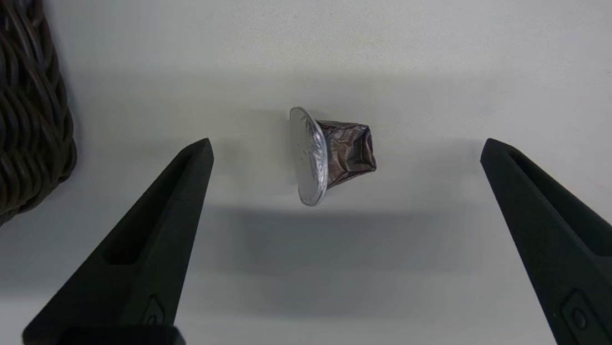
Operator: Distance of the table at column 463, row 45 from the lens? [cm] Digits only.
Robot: 13.1
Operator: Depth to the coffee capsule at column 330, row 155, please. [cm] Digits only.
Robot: 12.3
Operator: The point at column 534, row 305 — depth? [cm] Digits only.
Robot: 15.1
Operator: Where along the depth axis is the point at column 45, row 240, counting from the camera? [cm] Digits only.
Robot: 16.9
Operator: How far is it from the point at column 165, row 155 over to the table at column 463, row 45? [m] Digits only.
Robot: 0.128
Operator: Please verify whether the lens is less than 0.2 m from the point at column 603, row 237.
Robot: yes
